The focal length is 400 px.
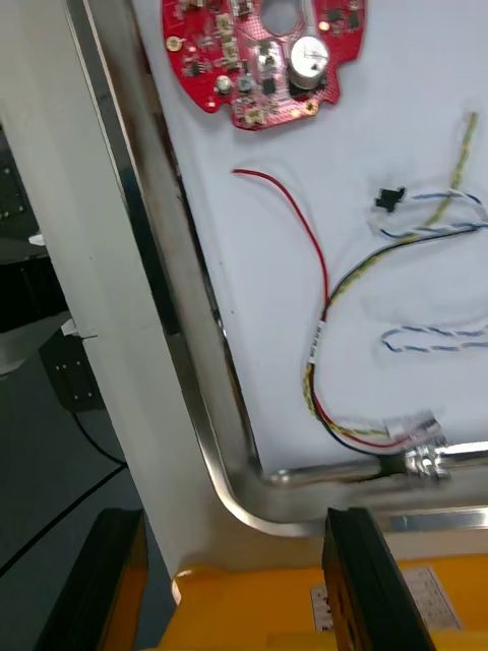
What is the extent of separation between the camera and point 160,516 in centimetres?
28.3

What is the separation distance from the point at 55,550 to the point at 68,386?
0.676m

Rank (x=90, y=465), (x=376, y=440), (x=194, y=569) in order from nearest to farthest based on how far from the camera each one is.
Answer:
1. (x=376, y=440)
2. (x=194, y=569)
3. (x=90, y=465)

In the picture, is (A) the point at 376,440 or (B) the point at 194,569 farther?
(B) the point at 194,569

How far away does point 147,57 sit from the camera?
19.8 cm

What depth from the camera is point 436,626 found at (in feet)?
0.663

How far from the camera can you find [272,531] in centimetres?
22.3

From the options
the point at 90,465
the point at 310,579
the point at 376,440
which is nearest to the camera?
the point at 376,440

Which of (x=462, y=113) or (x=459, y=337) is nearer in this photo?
(x=462, y=113)

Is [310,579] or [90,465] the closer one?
[310,579]

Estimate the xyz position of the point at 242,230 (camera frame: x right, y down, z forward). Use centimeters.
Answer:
(0.4, -5.0, 21.1)

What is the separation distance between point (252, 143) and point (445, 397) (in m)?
0.165

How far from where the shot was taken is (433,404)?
21.4cm

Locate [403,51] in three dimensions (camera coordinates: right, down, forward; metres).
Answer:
(0.074, -0.121, 0.175)

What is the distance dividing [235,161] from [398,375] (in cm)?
14.1

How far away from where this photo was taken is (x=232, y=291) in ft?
0.725

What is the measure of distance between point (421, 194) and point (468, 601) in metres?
0.212

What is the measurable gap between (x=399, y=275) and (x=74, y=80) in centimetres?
19.9

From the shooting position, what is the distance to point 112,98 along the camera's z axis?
181 mm

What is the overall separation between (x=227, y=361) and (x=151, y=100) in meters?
0.141

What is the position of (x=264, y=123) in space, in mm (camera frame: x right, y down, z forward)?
(14, -94, 186)

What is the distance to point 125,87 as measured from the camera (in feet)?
0.611

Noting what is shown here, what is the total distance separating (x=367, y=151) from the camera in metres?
0.189
